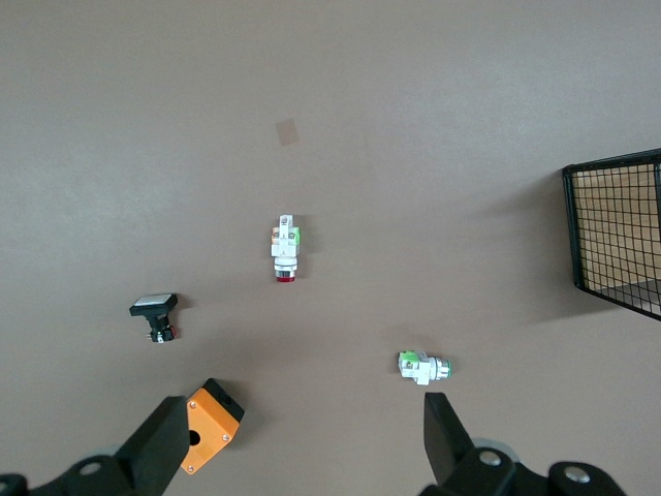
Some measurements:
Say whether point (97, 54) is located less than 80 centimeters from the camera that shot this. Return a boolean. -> True
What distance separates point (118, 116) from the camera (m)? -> 0.504 meters
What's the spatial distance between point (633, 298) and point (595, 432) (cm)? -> 19.9 centimeters
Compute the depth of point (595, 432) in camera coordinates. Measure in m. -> 0.539 meters
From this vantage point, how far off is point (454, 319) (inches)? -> 20.7 inches
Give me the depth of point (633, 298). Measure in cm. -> 47.9 centimeters
